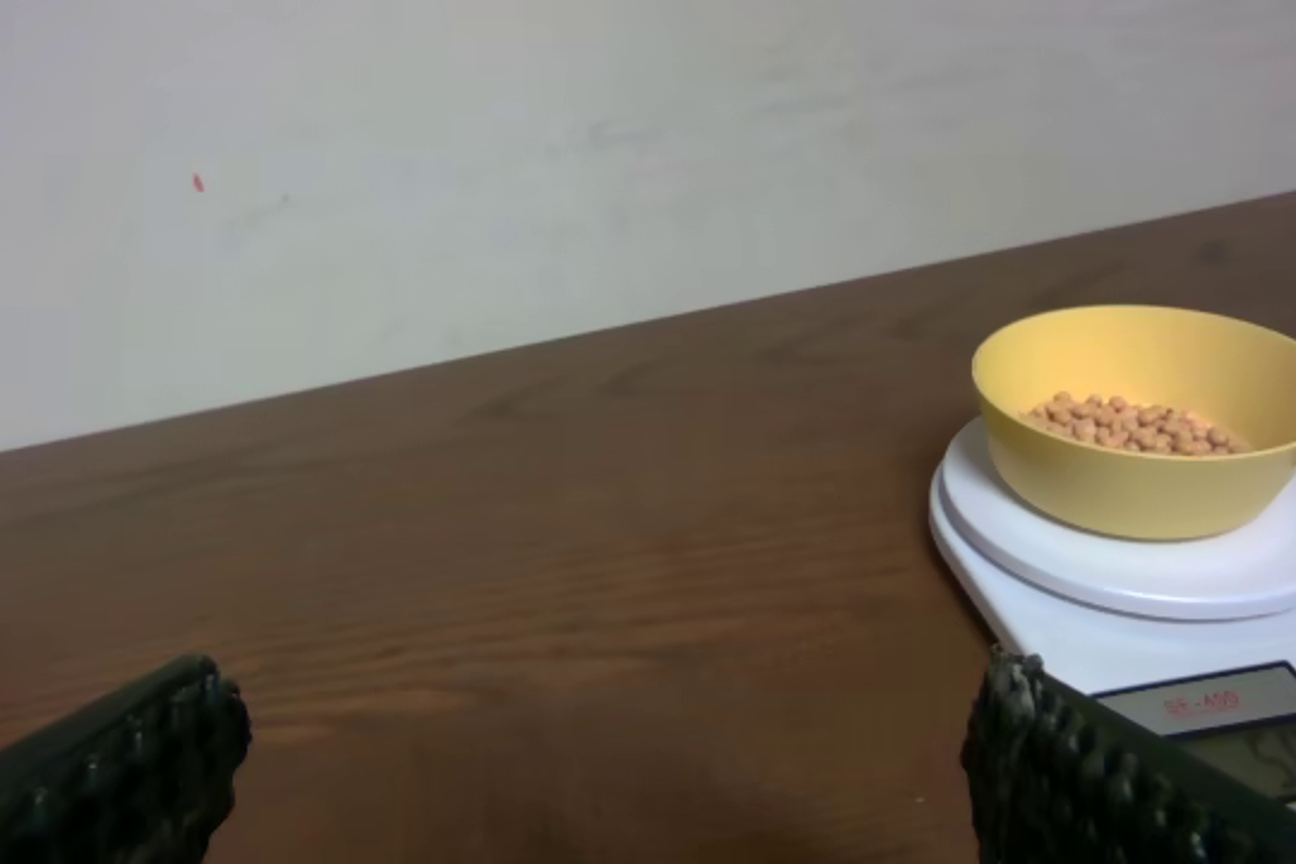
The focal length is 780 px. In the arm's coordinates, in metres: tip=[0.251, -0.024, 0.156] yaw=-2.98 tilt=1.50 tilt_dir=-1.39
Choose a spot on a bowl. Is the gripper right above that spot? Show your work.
Bowl: pixel (1158, 469)
Going straight down, the gripper lands: below the image
Gap right in the image ~ 0.167 m
Gap up in the image ~ 0.148 m
Image right, in the arm's axes = (cos(yaw), sin(yaw)) = (cos(-2.98), sin(-2.98)) = (-0.987, -0.161)
Image up, in the arm's axes = (-sin(yaw), cos(yaw)) = (0.161, -0.987)
Move = gap right * image right + gap up * image up = 0.167 * (-0.987, -0.161) + 0.148 * (0.161, -0.987) = (-0.141, -0.173) m
New position = tip + move = (0.251, -0.024) + (-0.141, -0.173) = (0.110, -0.197) m
Distance to move = sqrt((-0.141)**2 + (-0.173)**2) = 0.223 m
Lined up (within 0.02 m)? 0.223 >= 0.02, so no
